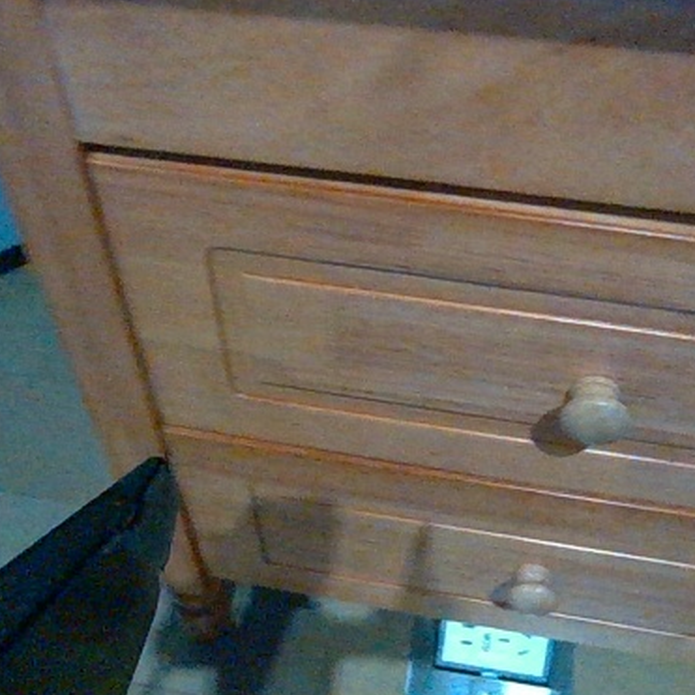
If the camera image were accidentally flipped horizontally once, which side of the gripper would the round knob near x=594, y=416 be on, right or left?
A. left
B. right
A
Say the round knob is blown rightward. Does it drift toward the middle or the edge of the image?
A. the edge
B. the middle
A
